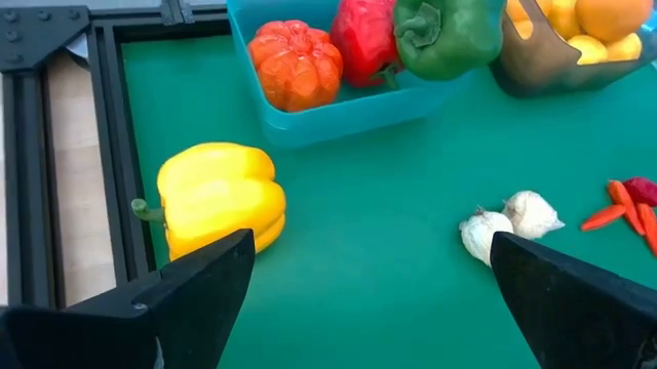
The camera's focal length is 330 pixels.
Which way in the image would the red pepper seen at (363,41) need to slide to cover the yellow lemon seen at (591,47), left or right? right
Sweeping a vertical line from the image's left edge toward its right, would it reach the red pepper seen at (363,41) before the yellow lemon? yes
